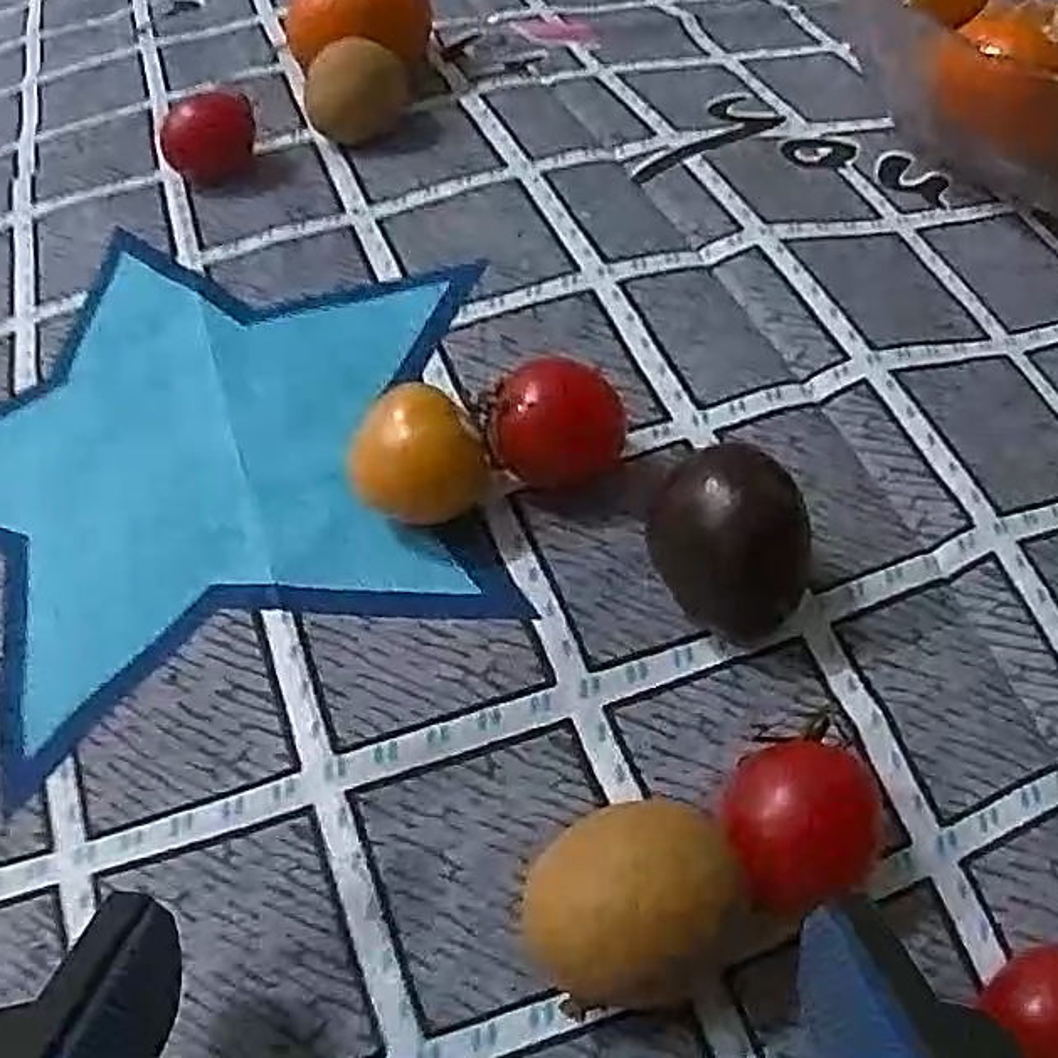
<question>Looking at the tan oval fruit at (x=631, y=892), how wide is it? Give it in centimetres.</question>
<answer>2.5 centimetres</answer>
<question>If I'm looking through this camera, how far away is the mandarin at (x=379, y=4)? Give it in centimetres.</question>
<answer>22.8 centimetres</answer>
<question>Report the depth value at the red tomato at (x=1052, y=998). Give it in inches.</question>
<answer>4.3 inches</answer>
